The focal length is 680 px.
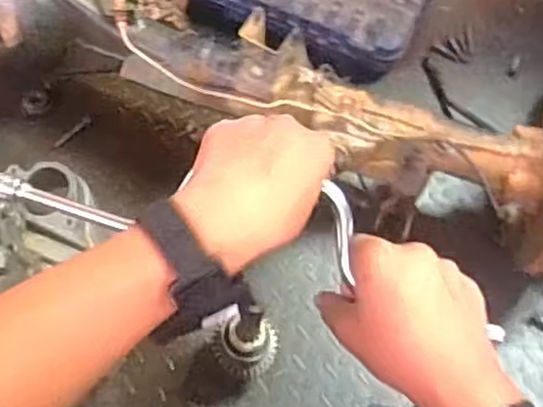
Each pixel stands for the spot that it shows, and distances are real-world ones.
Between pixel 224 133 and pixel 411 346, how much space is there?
17.0cm

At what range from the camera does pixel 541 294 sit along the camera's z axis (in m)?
0.959

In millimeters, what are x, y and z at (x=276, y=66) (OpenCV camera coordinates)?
(5, -166, 821)

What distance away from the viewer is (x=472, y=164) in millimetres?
853

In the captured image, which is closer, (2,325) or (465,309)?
(2,325)

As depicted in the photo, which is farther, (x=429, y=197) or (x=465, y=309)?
(x=429, y=197)

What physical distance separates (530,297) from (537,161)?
7.60 inches

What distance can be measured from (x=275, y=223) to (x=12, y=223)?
0.365 metres

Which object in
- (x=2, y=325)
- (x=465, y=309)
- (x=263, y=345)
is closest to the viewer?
(x=2, y=325)

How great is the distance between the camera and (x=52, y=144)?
3.211ft

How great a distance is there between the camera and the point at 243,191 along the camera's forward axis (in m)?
0.415

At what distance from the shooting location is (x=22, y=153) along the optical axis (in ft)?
3.188

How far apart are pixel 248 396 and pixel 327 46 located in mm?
513

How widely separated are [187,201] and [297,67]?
499 millimetres

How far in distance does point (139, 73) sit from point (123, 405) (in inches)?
16.39

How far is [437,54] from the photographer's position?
109.2 centimetres

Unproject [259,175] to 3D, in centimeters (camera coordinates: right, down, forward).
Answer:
(-0.8, -1.8, 42.7)

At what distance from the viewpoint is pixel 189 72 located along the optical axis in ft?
2.885

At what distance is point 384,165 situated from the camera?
90.7 cm

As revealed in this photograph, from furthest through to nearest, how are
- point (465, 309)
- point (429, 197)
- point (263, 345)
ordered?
point (429, 197) > point (263, 345) > point (465, 309)

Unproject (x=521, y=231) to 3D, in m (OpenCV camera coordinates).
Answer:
(0.289, 0.027, 0.880)

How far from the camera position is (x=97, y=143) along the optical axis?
0.995 m

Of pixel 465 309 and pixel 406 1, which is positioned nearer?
pixel 465 309
